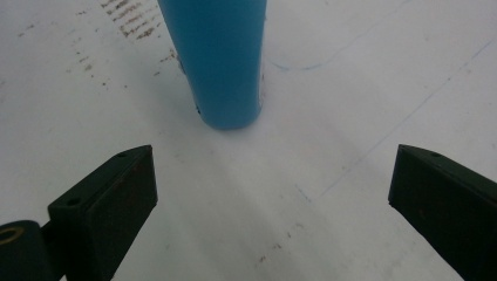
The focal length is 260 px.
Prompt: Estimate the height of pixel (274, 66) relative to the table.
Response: 0.000 m

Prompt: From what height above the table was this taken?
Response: 0.165 m

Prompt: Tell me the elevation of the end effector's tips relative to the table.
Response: 0.058 m

